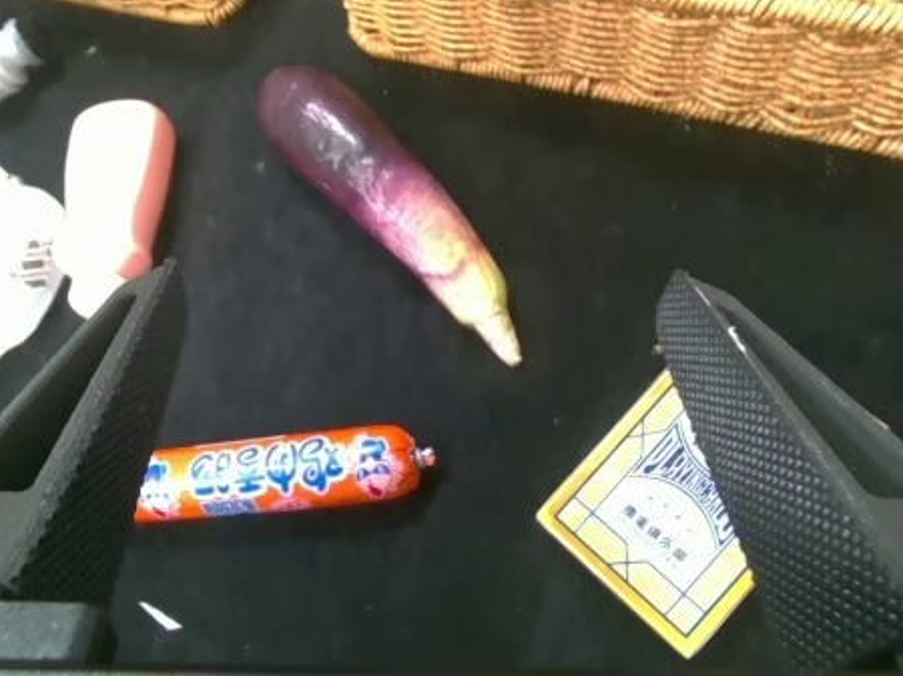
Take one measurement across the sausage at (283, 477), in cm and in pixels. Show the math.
Physical span ≈ 2.8 cm
Edges: (279, 437), (287, 512)
Span in pixels = √((287 - 279)² + (512 - 437)²) = 75 px
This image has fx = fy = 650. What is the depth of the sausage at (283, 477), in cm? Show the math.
Distance = focal length · physical span / span in pixels = 650 · 2.8 / 75 = 24.3 cm
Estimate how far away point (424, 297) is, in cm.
27.4
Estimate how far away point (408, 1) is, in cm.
27.9
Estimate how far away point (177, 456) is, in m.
0.261
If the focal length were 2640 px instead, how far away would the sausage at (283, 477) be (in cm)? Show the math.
Distance = focal length · physical span / span in pixels = 2640 · 2.8 / 75 = 98.6 cm
